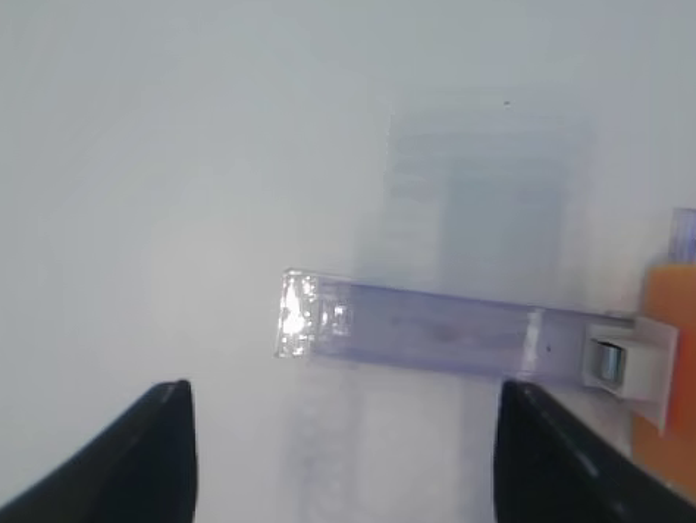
**Question:** Point (53,31) is how far from the camera?
Options: 0.55 metres | 0.18 metres | 0.32 metres
**Answer:** 0.32 metres

**Question:** Point (472,276) is how far from the camera?
Options: 0.15 metres | 0.32 metres | 1.39 metres | 0.66 metres
**Answer:** 0.32 metres

**Question:** Point (501,310) is how far from the camera?
Options: 0.51 metres | 0.32 metres
**Answer:** 0.32 metres

